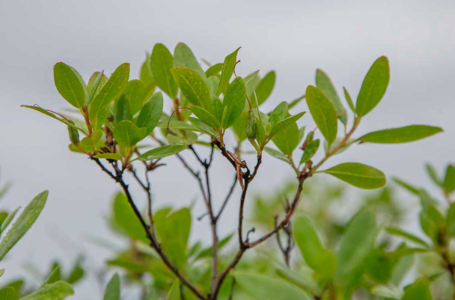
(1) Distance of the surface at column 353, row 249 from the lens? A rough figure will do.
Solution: That's 38 cm.
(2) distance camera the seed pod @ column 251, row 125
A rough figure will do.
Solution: Its depth is about 30 cm.
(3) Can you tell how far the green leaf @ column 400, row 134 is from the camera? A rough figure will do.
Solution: Somewhere near 35 cm.
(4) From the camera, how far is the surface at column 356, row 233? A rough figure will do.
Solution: Its depth is about 38 cm.
